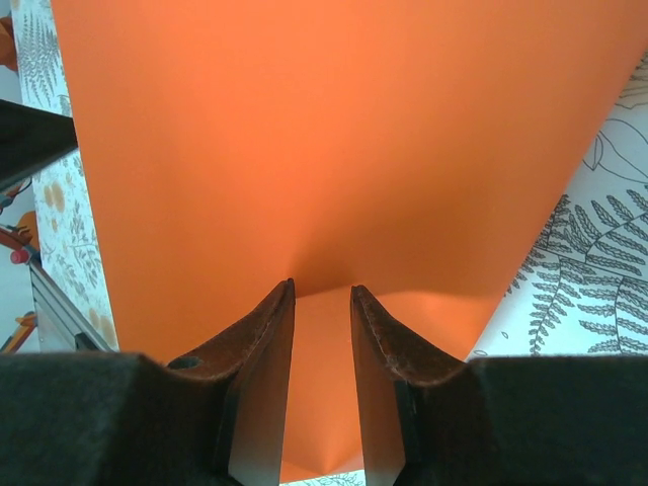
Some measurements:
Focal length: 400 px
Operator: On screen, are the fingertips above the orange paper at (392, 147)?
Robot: no
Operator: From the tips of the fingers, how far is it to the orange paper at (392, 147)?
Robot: 0.059 m
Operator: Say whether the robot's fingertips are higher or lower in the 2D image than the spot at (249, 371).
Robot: higher
